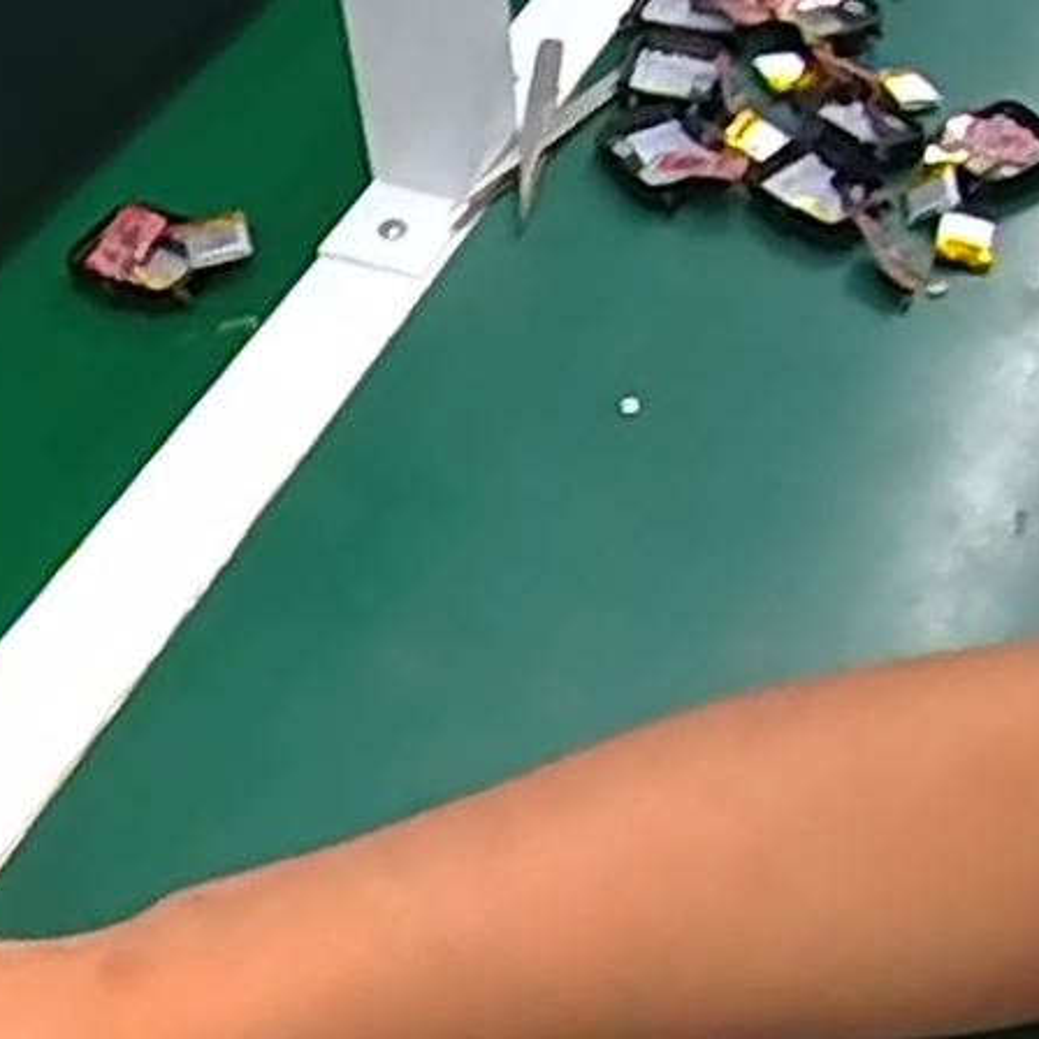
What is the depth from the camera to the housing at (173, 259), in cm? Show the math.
Edges: (78, 241), (254, 256)
Physical size across the line of sight ≈ 5.9 cm
Apparent size = √((254 − 78)² + (256 − 241)²) = 177 px
Focal length ≈ 1620 px
Depth = focal length × physical size ÷ apparent size = 1620 × 5.9 ÷ 177 = 54.0 cm
